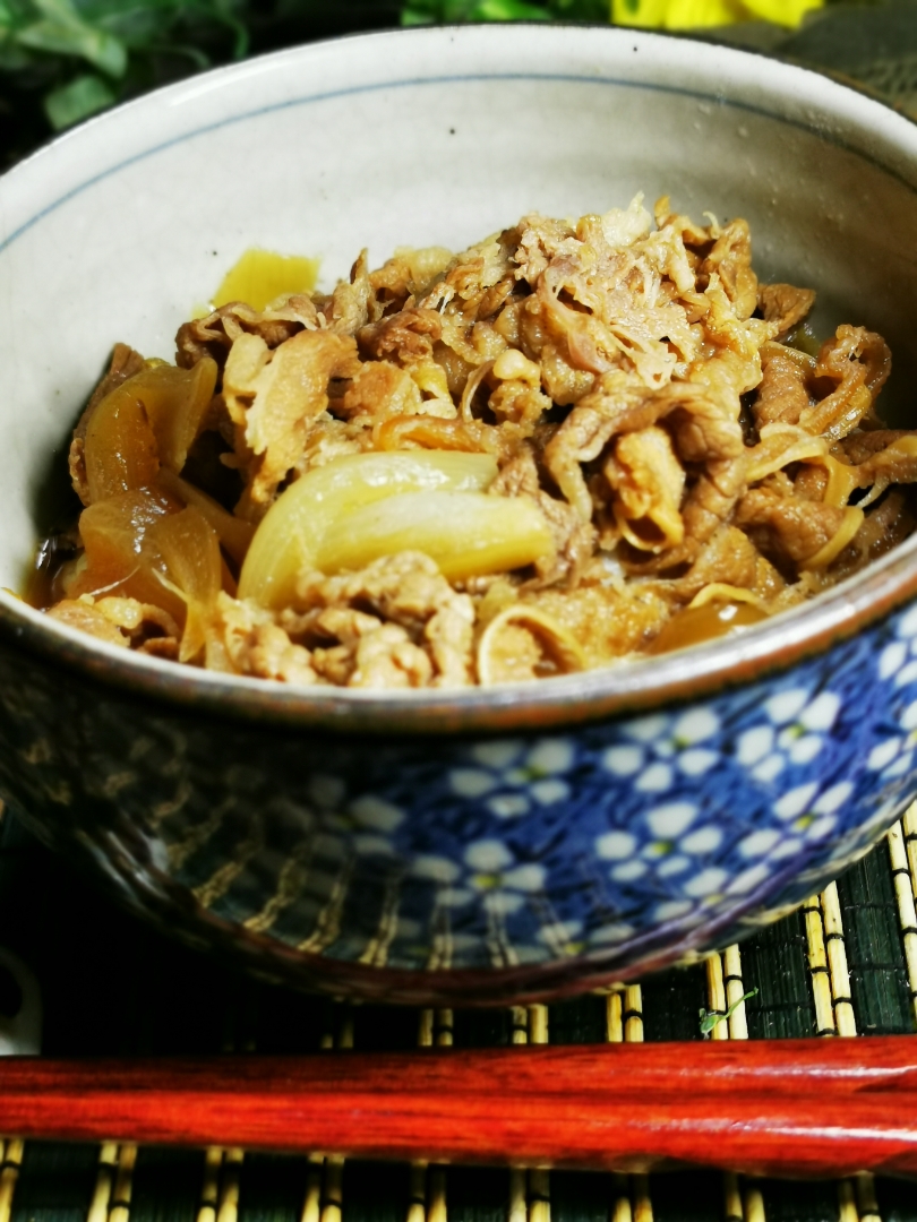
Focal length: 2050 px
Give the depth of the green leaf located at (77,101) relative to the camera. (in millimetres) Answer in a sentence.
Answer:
Relative to the camera, the green leaf located at (77,101) sits at a depth of 453 mm.
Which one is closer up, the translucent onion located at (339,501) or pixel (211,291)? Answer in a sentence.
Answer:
Between the translucent onion located at (339,501) and pixel (211,291), the lens is nearest to the translucent onion located at (339,501).
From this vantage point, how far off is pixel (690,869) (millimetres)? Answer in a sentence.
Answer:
Pixel (690,869) appears at a camera distance of 227 mm.
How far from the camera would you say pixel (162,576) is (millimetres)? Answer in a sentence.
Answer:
Pixel (162,576) is at a depth of 261 mm.
